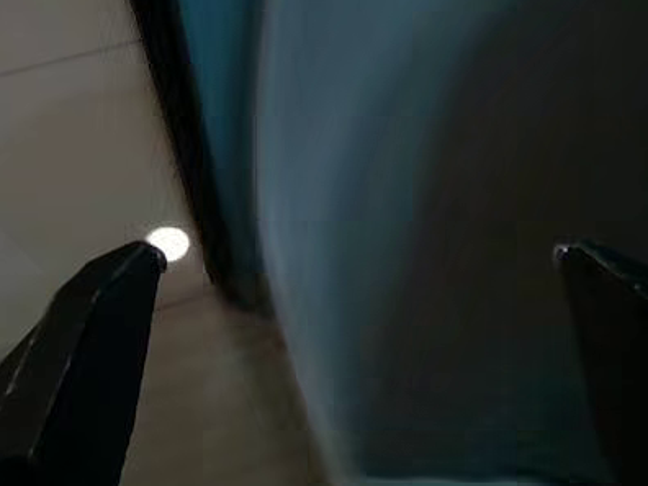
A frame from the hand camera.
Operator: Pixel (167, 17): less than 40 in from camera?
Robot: Yes
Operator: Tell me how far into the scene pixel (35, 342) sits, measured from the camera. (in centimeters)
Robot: 7.7 cm
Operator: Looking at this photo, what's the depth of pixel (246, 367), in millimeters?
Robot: 822 mm
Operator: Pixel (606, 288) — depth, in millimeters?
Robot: 99 mm
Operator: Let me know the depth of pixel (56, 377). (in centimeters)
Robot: 7.3 cm
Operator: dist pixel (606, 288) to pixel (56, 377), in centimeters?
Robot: 7.5 cm
